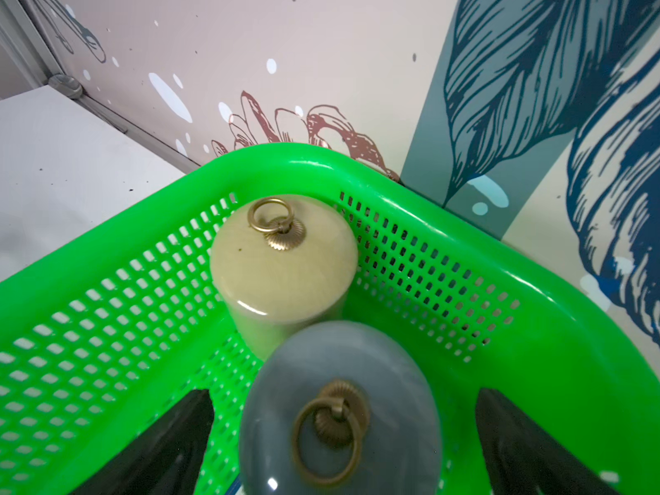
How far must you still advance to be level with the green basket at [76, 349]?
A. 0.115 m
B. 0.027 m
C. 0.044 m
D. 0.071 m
C.
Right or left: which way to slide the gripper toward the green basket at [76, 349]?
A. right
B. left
B.
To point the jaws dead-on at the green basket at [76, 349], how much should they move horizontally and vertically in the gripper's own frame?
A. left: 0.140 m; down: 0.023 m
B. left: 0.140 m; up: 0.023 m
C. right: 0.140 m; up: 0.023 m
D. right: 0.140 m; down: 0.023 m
A.
